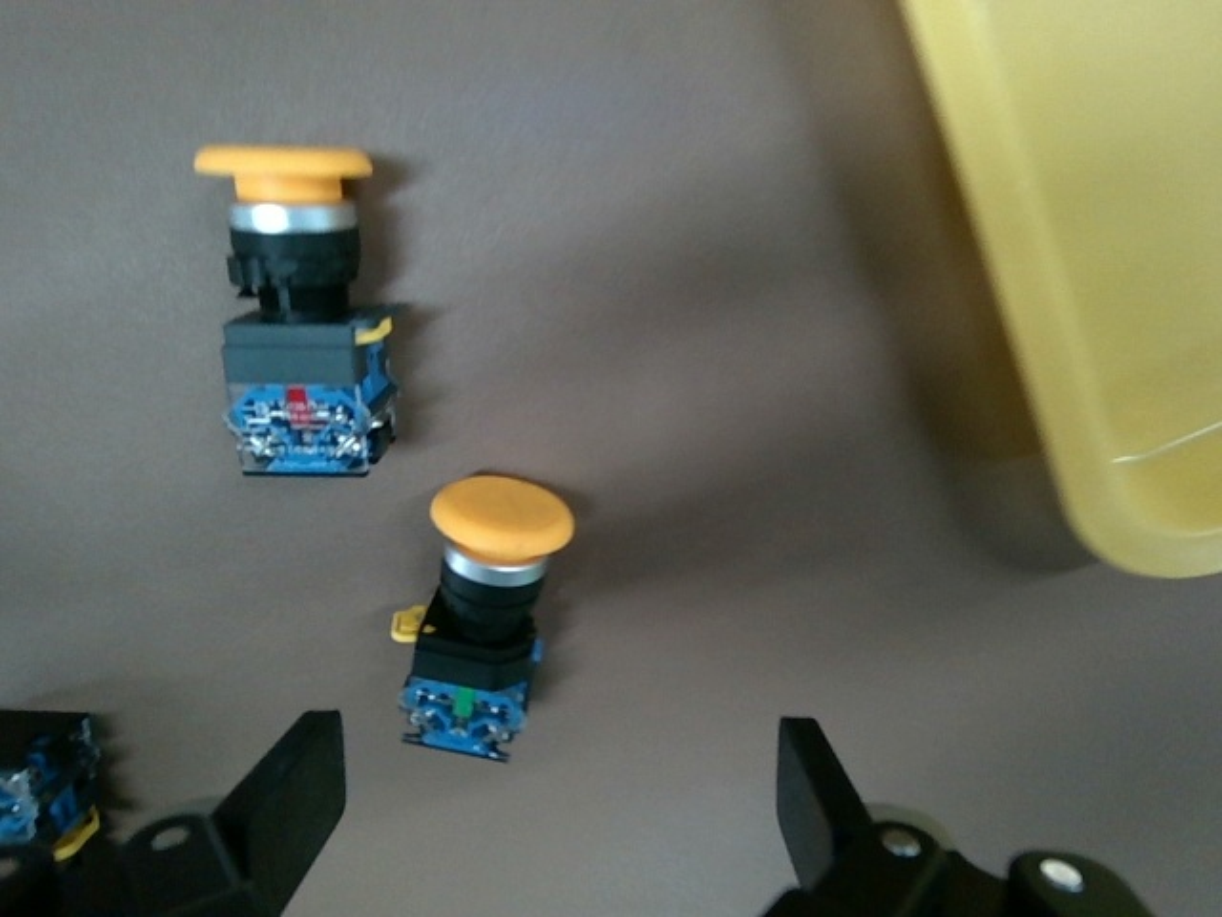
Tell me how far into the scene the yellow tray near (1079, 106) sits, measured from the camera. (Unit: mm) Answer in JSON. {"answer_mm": 187}
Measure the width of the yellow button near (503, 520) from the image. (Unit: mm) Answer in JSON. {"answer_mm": 39}
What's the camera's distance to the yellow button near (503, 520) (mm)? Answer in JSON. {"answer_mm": 197}
